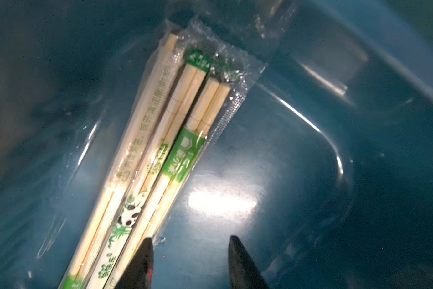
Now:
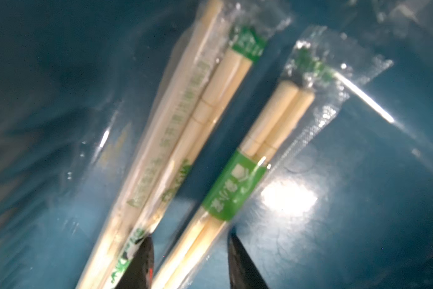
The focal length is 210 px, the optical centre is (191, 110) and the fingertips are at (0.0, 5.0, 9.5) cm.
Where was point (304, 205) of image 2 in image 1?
[245, 173]
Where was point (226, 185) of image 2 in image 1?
[178, 153]
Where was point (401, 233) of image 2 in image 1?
[312, 191]
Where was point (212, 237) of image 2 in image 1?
[173, 195]
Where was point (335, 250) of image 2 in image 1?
[271, 208]
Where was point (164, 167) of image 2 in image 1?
[146, 147]
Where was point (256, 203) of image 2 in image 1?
[209, 173]
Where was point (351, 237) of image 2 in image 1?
[280, 196]
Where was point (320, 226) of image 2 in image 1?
[257, 190]
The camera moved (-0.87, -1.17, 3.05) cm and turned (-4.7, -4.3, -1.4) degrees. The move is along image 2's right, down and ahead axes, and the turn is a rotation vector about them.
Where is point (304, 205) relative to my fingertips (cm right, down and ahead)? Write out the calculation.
Match in image 1: (245, 173)
Lens distortion: small
Without the rotation = (245, 173) rotated by (4.7, 4.3, 1.4) degrees = (259, 157)
Shift in y = 157 − 205 = -48 px
Pixels from centre = 157 − 110 = 47 px
Depth = (focal length × move down − pixels from centre × move ahead) ÷ shift = (210 × (-1.17) − 47 × 3.05) ÷ (-48) = (-245.7 − 143.35) ÷ (-48) = -389.05 ÷ (-48) = 8.1 cm
Right of the camera ≈ 4.4 cm
Down from the camera ≈ 3.4 cm
Offset = (right, down, depth) − fingertips = (4.4, 3.4, 8.1) − (0.0, 5.0, 9.5) = (4.4, -1.6, -1.4) cm
Would closing now pinch that exact spot? no
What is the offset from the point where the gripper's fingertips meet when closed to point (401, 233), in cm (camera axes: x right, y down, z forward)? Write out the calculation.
Match in image 1: (312, 191)
Lens distortion: small
Without the rotation = (312, 191) rotated by (4.7, 4.3, 1.4) degrees = (328, 178)
Shift in x = 328 − 401 = -73 px
Pixels from centre = 328 − 191 = 137 px
Depth = (focal length × move right − pixels from centre × move ahead) ÷ shift = (210 × (-0.87) − 137 × 3.05) ÷ (-73) = (-182.7 − 417.85) ÷ (-73) = -600.55 ÷ (-73) = 8.2 cm
Right of the camera ≈ 8.3 cm
Down from the camera ≈ 4.5 cm
Offset = (right, down, depth) − fingertips = (8.3, 4.5, 8.2) − (0.0, 5.0, 9.5) = (8.3, -0.5, -1.3) cm
Would closing now pinch that exact spot? no
